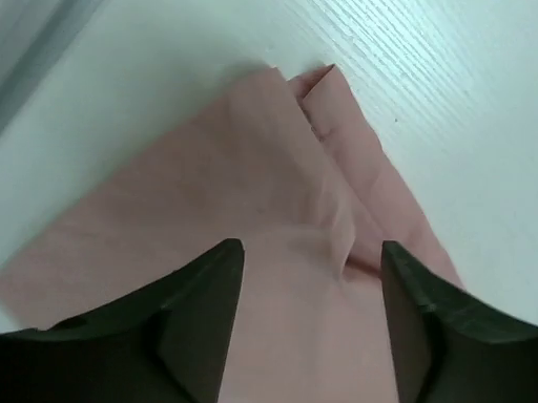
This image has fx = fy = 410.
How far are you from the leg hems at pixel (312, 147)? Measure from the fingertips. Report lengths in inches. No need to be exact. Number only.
4
